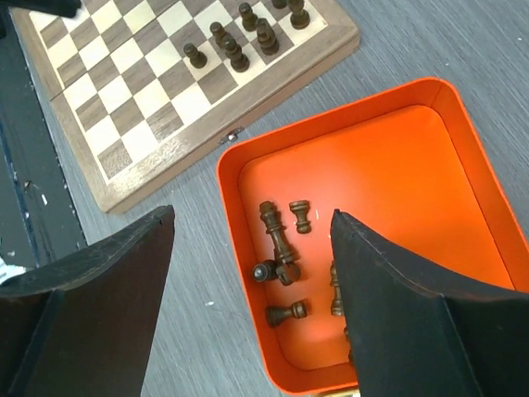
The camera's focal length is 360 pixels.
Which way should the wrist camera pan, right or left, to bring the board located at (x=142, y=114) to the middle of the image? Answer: Left
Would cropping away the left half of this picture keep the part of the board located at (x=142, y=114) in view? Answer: No
